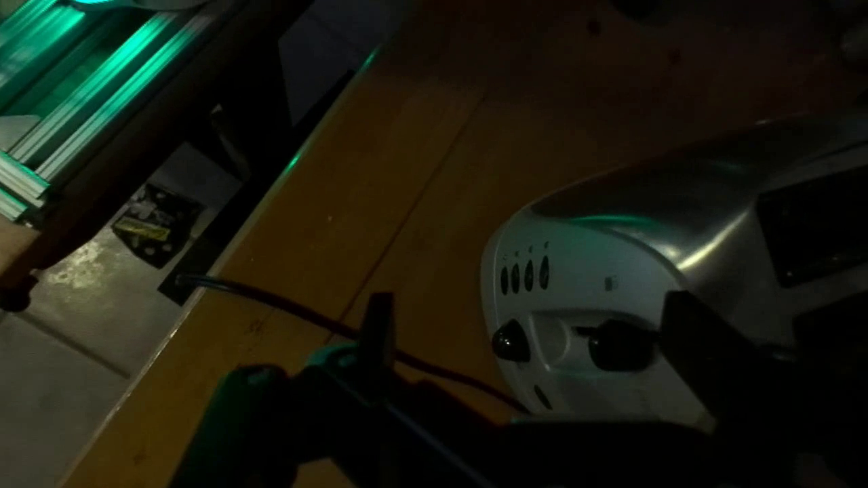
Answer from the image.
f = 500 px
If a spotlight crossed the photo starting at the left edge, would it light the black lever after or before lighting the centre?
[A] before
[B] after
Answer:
B
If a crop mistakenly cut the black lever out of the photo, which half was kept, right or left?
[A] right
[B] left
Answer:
B
